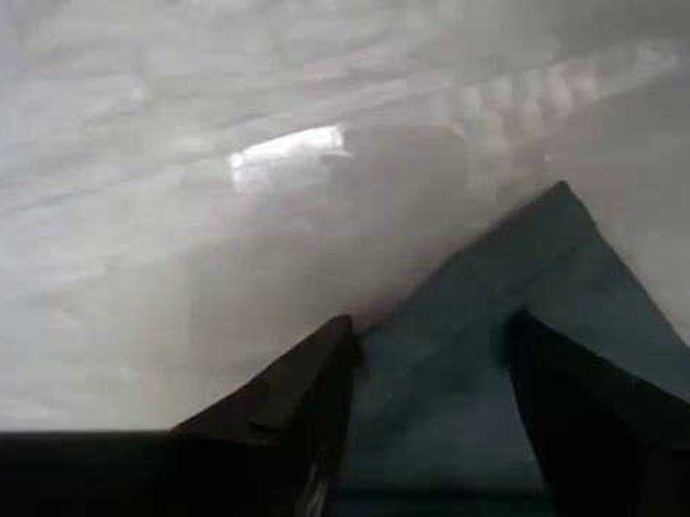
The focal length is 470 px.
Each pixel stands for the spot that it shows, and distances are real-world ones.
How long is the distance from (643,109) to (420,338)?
6.7 centimetres

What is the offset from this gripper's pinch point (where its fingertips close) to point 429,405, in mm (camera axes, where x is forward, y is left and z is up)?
(1, 0, -16)

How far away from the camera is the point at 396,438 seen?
111 millimetres

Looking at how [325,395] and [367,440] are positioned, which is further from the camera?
[367,440]

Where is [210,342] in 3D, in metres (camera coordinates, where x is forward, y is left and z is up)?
(0.107, 0.030, -0.019)

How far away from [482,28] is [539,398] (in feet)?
0.240

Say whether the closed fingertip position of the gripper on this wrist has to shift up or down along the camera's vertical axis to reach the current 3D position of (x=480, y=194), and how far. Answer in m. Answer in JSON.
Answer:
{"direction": "up", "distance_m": 0.032}

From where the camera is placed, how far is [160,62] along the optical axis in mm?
97

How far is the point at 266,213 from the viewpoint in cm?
10.1

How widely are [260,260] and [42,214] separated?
0.157 feet

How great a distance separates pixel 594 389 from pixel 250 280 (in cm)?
7.0

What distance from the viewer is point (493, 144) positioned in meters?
0.094

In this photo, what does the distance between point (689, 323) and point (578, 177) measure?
0.043m

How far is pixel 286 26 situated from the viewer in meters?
0.094

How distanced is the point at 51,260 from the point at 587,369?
11.0cm

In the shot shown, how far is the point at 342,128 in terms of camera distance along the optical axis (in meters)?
0.097

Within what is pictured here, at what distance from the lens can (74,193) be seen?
104 millimetres

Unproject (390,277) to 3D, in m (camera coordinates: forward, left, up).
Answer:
(0.101, -0.010, -0.004)

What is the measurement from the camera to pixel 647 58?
3.49 inches

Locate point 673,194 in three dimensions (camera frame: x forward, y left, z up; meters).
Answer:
(0.093, -0.070, 0.014)

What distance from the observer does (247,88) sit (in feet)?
0.317

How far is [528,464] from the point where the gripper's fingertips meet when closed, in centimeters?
4.0

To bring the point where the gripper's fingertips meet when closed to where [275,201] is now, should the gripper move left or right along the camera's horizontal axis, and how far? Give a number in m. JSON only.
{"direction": "left", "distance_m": 0.035}
